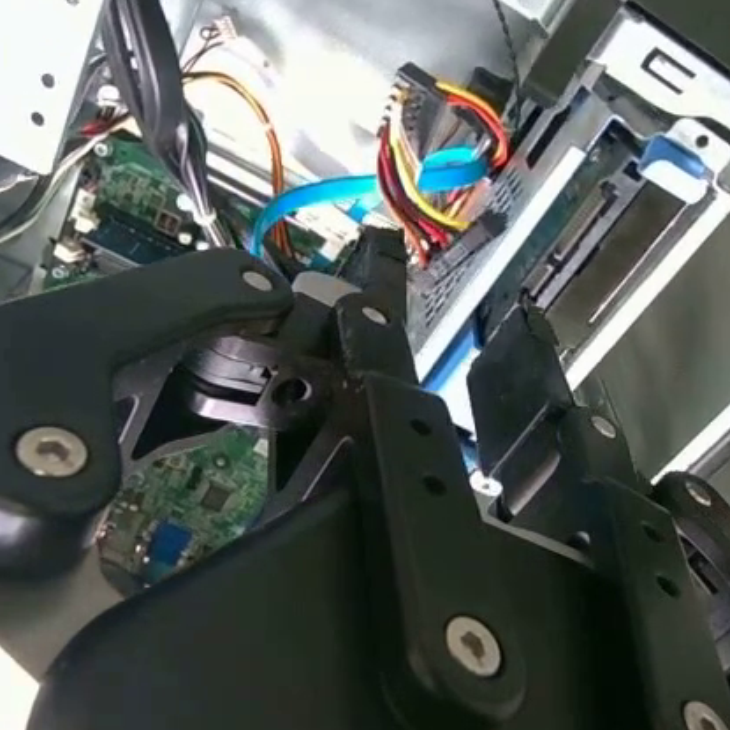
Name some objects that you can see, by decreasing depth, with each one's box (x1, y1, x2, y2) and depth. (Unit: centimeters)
1. green circuit board: [99, 426, 267, 584], 42.7 cm
2. green circuit board: [93, 139, 181, 234], 32.5 cm
3. blue flat cable: [250, 148, 489, 257], 23.1 cm

